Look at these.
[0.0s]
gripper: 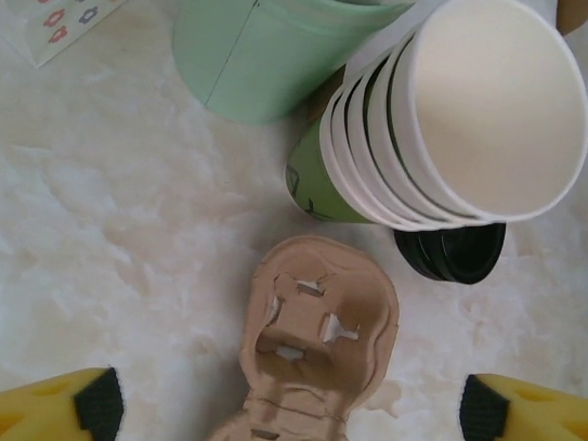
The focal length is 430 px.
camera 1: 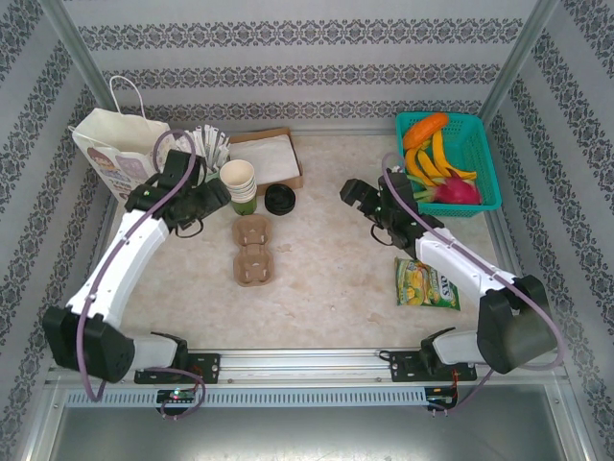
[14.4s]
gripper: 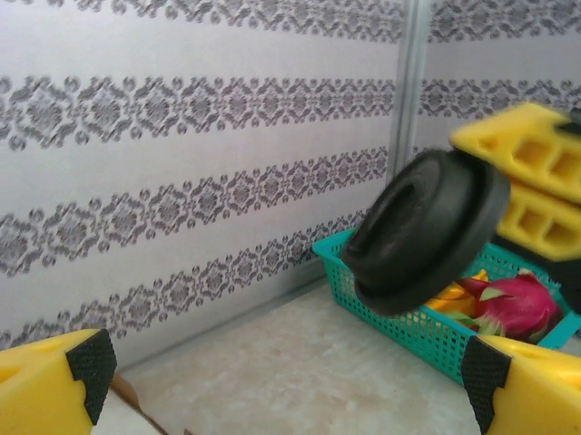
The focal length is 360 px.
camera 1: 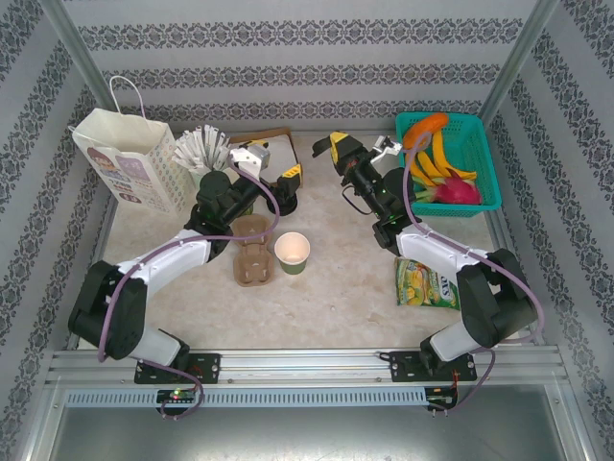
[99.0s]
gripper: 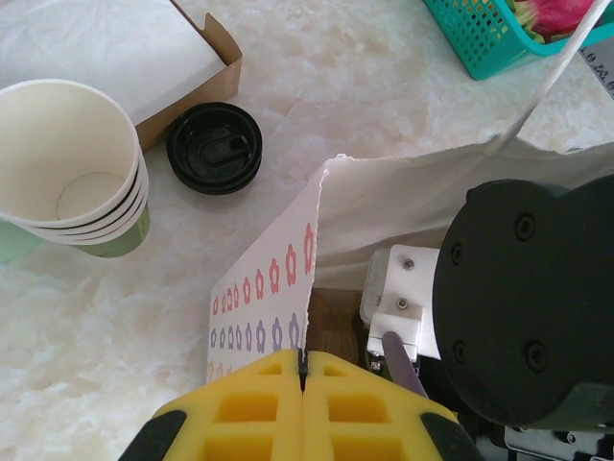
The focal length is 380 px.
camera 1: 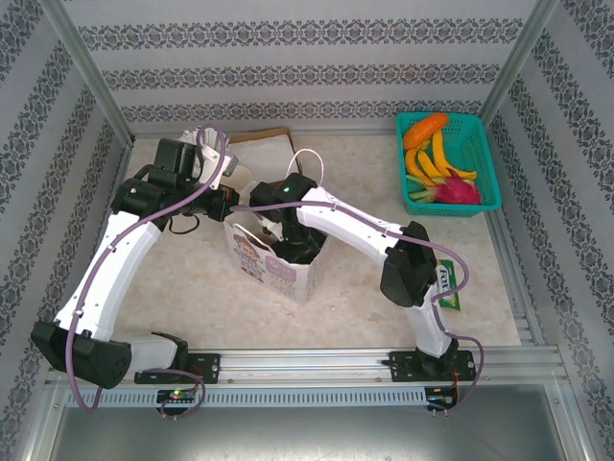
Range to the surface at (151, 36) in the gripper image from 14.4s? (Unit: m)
0.413
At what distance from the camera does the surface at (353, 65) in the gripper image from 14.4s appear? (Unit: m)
0.637
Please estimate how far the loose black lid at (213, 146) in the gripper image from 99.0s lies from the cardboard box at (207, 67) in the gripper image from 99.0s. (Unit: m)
0.084
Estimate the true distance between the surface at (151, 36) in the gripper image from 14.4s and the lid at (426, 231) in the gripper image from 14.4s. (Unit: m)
0.411
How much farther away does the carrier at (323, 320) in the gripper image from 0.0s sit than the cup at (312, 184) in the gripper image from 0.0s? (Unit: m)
0.055
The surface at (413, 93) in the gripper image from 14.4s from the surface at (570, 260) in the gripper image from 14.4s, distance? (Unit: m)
0.676
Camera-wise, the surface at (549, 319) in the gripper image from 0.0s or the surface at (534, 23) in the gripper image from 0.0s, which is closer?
surface at (534, 23) in the gripper image from 0.0s
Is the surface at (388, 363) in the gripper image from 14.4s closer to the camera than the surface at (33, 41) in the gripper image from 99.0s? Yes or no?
No.
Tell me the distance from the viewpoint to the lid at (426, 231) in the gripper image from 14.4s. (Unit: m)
0.135
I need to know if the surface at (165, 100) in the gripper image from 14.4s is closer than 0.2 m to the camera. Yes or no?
No.
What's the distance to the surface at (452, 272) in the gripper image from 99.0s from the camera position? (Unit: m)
0.104
